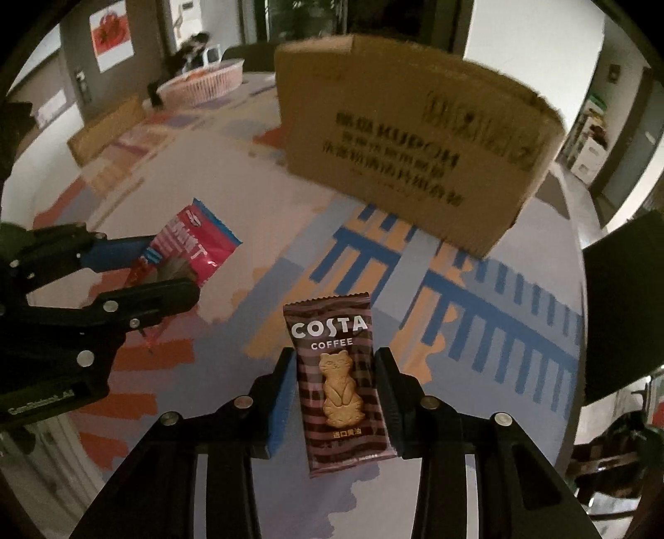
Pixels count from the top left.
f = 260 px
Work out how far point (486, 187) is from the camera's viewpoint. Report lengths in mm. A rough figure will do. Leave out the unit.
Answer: 154
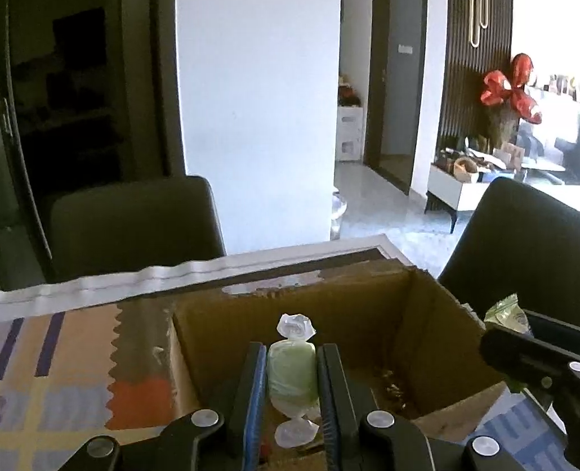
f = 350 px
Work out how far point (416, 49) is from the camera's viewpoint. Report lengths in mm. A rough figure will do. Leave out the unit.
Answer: 2686
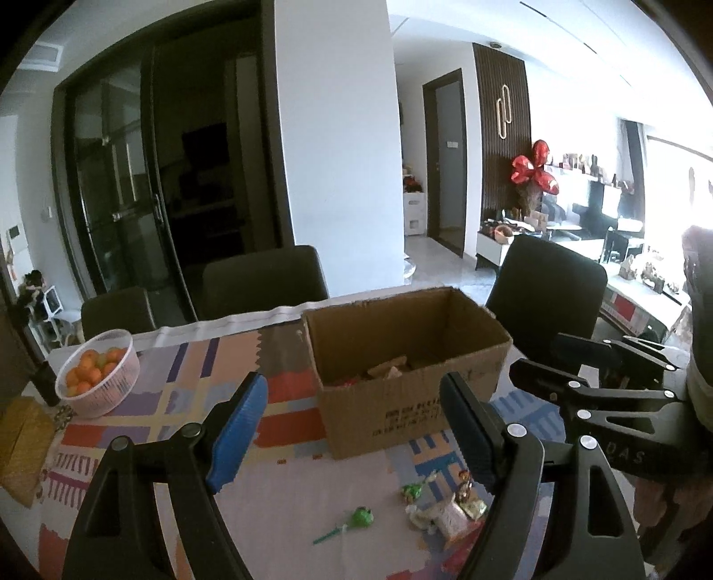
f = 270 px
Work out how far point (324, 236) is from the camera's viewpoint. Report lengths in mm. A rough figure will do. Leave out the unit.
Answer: 1405
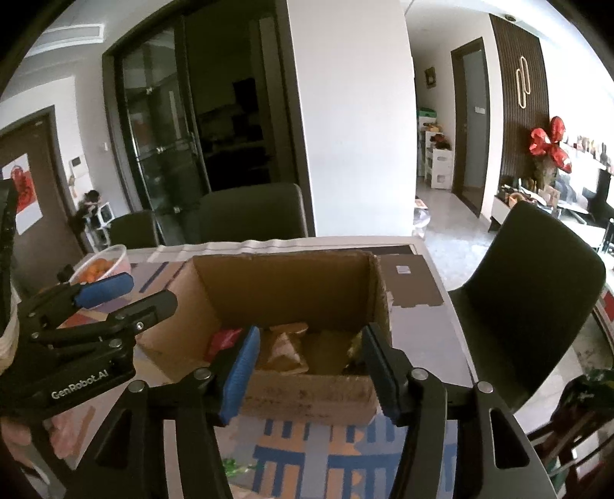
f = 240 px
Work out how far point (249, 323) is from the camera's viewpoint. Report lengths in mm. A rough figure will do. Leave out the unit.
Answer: 350
